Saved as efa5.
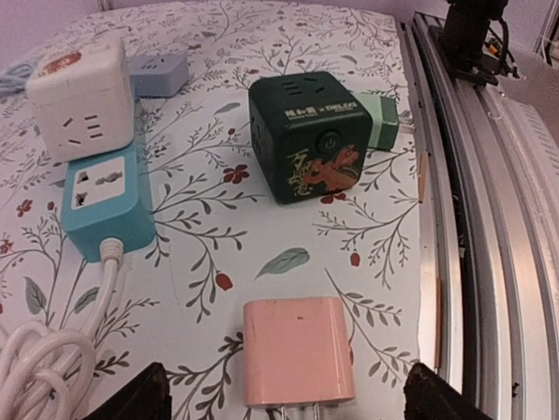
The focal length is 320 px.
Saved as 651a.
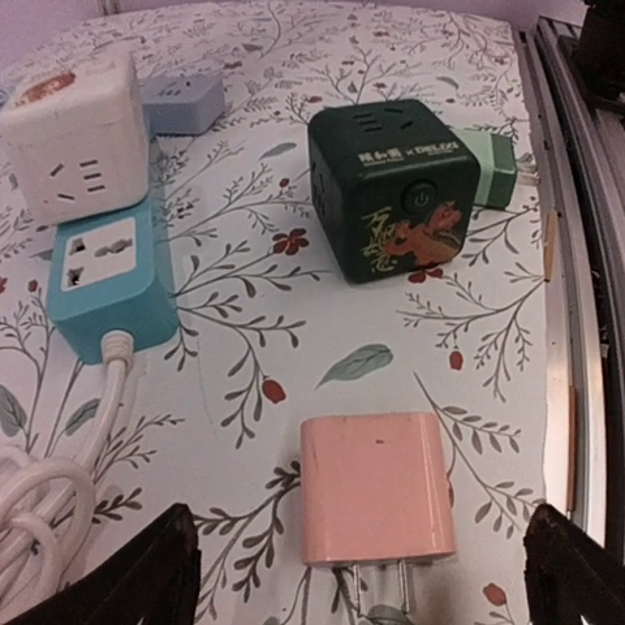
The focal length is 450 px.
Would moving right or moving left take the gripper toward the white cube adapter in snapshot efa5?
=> left
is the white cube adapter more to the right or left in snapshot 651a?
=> left
